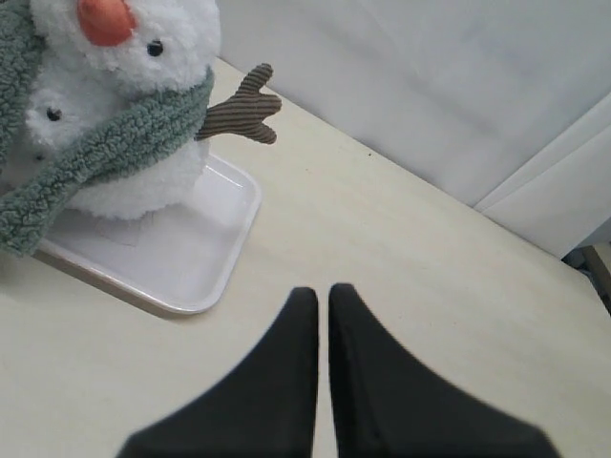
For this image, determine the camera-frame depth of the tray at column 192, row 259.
Roughly 0.365 meters.
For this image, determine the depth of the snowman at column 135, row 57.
Roughly 0.254 meters.
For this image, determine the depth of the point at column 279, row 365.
Roughly 0.077 meters.
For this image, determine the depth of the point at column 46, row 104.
Roughly 0.264 meters.
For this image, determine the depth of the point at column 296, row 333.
Roughly 0.090 meters.
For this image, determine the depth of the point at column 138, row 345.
Roughly 0.289 meters.
